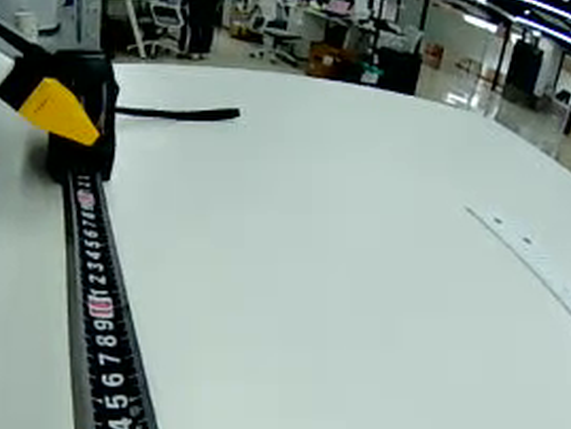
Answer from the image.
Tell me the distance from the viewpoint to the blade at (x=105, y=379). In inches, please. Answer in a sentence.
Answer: The distance from the camera to the blade at (x=105, y=379) is 5.5 in.
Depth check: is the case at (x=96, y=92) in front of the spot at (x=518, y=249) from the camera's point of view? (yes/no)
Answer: yes
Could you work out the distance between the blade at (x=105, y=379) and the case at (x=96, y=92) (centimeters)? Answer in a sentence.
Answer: The vector from the blade at (x=105, y=379) to the case at (x=96, y=92) has a length of 19.4 cm.
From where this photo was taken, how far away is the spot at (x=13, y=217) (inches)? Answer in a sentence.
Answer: In this image, the depth of the spot at (x=13, y=217) is roughly 9.0 in.
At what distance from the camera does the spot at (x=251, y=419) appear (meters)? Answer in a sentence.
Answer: The estimated depth of the spot at (x=251, y=419) from the camera is 0.157 m.
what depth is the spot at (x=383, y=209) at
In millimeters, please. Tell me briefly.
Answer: The depth of the spot at (x=383, y=209) is 352 mm.
